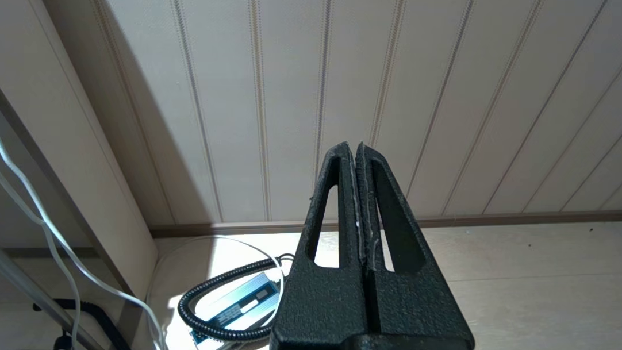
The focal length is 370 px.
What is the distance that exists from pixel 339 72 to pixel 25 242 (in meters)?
0.86

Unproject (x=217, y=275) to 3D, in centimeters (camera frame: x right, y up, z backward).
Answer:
(-22.4, -23.9, -89.6)

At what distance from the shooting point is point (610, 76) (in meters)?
0.61

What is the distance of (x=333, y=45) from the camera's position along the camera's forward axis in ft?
1.98

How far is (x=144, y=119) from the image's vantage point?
72.6cm

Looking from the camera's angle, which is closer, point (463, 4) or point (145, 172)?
point (463, 4)

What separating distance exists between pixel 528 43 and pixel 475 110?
0.14 meters

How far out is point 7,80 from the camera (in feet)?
1.47

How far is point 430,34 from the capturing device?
1.891 ft

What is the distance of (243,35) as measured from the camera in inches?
23.47

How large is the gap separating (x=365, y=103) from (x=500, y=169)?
349mm

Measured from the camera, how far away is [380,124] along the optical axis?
720mm

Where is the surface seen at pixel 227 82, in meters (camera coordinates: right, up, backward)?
(-0.150, 0.166, -0.664)

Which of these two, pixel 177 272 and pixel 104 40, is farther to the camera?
pixel 177 272

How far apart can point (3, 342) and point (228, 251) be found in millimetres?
483

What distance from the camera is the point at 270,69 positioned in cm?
64.2

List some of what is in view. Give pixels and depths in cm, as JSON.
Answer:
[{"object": "adapter", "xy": [237, 303], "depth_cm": 80.1}]

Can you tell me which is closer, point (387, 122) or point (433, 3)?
point (433, 3)
